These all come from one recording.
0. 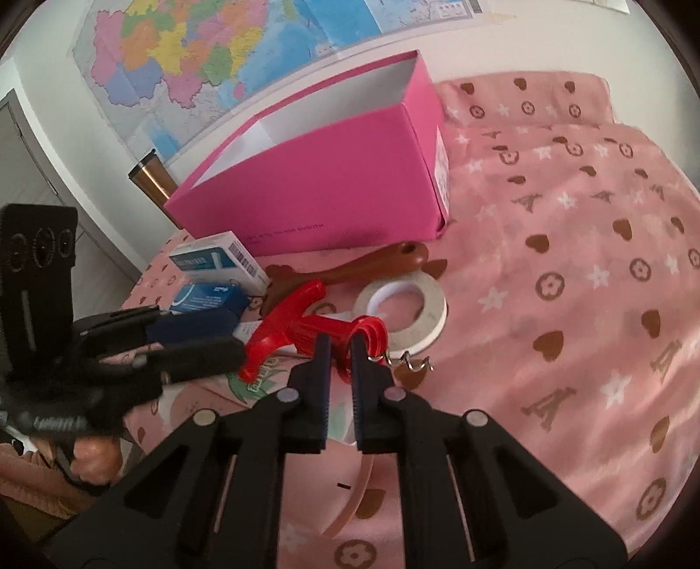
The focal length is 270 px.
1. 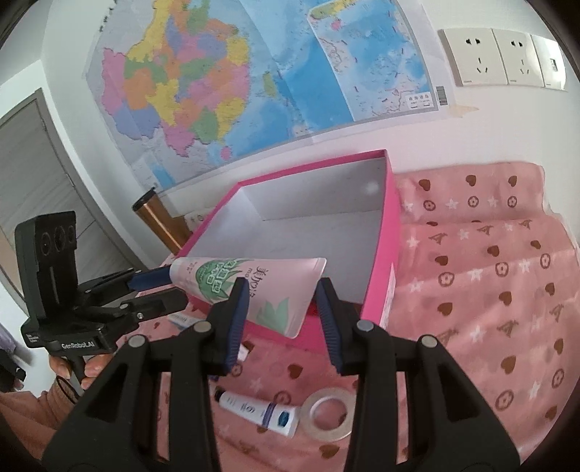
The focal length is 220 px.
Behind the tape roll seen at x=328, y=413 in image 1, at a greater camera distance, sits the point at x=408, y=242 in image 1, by 4.6 in.
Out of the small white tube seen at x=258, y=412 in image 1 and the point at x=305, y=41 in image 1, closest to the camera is the small white tube seen at x=258, y=412 in image 1.
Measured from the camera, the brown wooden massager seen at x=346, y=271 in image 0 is 7.4 in away.
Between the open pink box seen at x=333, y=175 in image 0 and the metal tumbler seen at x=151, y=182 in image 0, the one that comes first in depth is the open pink box.
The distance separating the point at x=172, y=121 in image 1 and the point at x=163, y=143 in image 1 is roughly 3.6 in.
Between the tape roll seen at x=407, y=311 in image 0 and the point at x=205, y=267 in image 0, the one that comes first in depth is the tape roll seen at x=407, y=311 in image 0.
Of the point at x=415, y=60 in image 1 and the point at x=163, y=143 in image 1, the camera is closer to the point at x=415, y=60 in image 1.
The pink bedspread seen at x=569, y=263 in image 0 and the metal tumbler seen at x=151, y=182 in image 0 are 26.5 in apart.
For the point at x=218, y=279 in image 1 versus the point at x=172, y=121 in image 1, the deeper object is the point at x=172, y=121 in image 1.
